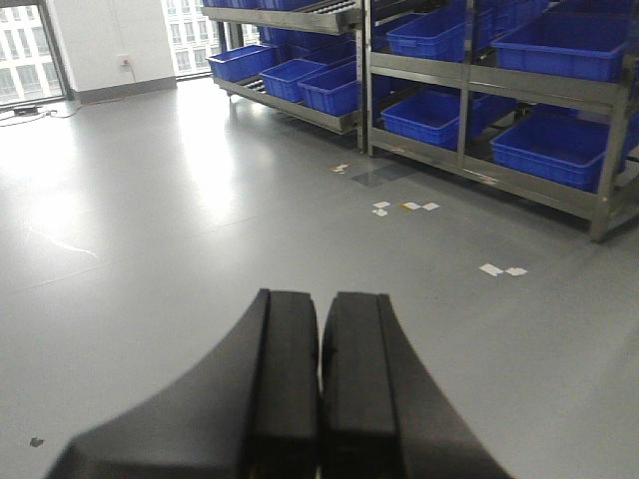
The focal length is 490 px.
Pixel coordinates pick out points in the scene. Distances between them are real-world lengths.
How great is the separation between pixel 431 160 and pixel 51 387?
177.6cm

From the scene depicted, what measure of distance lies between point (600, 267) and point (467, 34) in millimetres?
1013

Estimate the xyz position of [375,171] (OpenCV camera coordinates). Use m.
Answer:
(0.356, -0.247, 2.551)

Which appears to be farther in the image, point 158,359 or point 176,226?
point 176,226

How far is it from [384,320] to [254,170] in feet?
8.618

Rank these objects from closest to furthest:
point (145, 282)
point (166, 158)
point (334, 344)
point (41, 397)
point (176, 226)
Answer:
point (334, 344) → point (41, 397) → point (145, 282) → point (176, 226) → point (166, 158)

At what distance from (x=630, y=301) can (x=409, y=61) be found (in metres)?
1.331

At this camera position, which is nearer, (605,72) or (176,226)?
(605,72)

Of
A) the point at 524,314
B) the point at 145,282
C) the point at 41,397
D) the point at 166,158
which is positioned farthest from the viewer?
the point at 166,158

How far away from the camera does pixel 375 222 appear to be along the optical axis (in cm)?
206.6

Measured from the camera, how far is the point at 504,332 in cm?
140.8

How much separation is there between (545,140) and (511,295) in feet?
2.849

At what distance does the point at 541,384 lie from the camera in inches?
48.45

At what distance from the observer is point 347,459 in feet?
0.248

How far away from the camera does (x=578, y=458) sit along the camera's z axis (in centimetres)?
104.6

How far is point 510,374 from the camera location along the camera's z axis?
1266 mm

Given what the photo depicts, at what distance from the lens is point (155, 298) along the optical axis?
66.48 inches

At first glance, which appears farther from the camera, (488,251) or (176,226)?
(176,226)

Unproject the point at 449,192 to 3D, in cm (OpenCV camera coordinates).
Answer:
(65.2, -12.3, 226.0)

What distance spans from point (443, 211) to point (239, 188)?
1.016 m

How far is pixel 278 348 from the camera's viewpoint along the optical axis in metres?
0.098

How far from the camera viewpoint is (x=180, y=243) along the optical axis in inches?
79.71

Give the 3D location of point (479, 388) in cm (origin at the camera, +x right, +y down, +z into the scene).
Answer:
(42.8, 42.2, 123.2)
